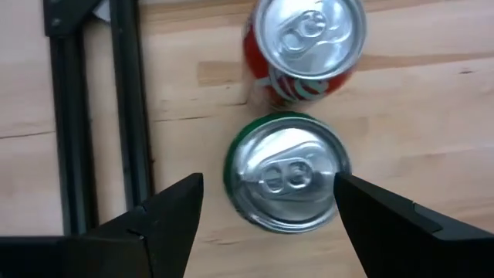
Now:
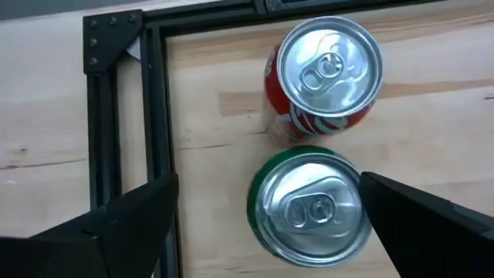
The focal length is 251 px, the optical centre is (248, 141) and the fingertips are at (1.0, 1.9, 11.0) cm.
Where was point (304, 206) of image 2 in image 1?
[281, 172]
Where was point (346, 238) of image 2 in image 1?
[323, 204]
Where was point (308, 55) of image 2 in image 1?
[289, 13]
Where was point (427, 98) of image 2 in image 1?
[408, 71]
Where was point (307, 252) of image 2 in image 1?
[283, 218]
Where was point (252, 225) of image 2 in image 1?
[228, 193]
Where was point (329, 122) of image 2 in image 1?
[309, 86]
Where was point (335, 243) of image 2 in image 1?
[311, 209]
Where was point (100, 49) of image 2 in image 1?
[63, 8]
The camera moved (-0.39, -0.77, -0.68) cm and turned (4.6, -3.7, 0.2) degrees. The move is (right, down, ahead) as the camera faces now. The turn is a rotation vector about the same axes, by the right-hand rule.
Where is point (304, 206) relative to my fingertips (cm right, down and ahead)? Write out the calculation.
Same point in image 1: (281, 172)
Lens distortion: small
With the camera's turn undone = (281, 172) rotated by (-4.6, 3.7, -0.2) degrees = (298, 193)
Disparity in y = 193 - 206 = -13 px
Pixels from centre = 193 - 141 = 52 px
Depth = (focal length × move down - pixels from centre × move ahead) / disparity = (251 × (-0.77) - 52 × (-0.68)) / (-13) = (-193.27 - (-35.36)) / (-13) = -157.91 / (-13) = 12.1 cm
Right of the camera = (x - centre x) × depth / focal length = (304 - 248) × 12.1 / 251 = 2.7 cm
Down from the camera = (y - centre y) × depth / focal length = (206 - 141) × 12.1 / 251 = 3.1 cm
Offset = (right, down, depth) - fingertips = (2.7, 3.1, 12.1) - (1.0, 1.9, 11.0) = (1.7, 1.2, 1.1) cm
Between the fingers? maybe
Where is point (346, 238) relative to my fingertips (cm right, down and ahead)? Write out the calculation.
Same point in image 1: (323, 204)
Lens distortion: small
With the camera's turn undone = (323, 204) rotated by (-4.6, 3.7, -0.2) degrees = (343, 227)
Disparity in y = 227 - 238 = -11 px
Pixels from centre = 227 - 141 = 86 px
Depth = (focal length × move down - pixels from centre × move ahead) / disparity = (251 × (-0.77) - 86 × (-0.68)) / (-11) = (-193.27 - (-58.48)) / (-11) = -134.79 / (-11) = 12.3 cm
Right of the camera = (x - centre x) × depth / focal length = (346 - 248) × 12.3 / 251 = 4.8 cm
Down from the camera = (y - centre y) × depth / focal length = (238 - 141) × 12.3 / 251 = 4.8 cm
Offset = (right, down, depth) - fingertips = (4.8, 4.8, 12.3) - (1.0, 1.9, 11.0) = (3.8, 2.9, 1.3) cm
Between the fingers? no
